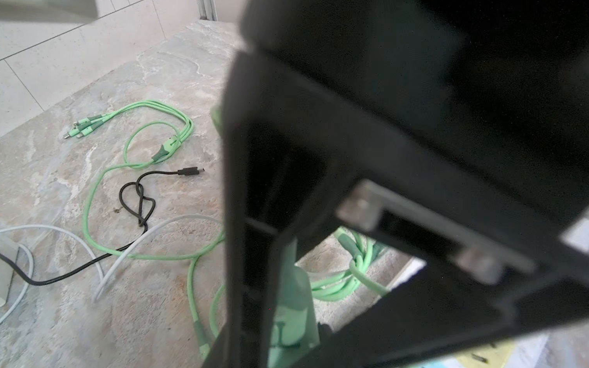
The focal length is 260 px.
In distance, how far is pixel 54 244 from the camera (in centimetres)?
23.6

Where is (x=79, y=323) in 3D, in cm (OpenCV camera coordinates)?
(-17.0, 10.3, 19.2)

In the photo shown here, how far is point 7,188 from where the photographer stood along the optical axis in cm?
28.4

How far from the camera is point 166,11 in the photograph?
1.938ft

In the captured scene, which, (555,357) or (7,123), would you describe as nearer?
(555,357)

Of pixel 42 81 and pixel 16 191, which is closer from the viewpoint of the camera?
pixel 16 191

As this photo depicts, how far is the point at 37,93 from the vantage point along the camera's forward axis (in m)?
0.40

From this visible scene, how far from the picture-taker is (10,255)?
0.707ft

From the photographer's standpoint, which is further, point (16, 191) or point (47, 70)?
point (47, 70)

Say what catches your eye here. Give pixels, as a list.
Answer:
- black cable (137, 199)

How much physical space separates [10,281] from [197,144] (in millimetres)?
215

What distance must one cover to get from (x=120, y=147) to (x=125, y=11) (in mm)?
352

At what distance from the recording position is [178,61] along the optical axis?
495mm

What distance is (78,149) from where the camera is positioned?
0.33 m

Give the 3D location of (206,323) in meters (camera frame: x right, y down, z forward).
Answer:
(-0.068, 0.100, 0.195)

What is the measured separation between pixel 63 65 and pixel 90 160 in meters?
0.26

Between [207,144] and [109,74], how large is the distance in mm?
316

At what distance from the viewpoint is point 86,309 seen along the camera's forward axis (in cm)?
19.9
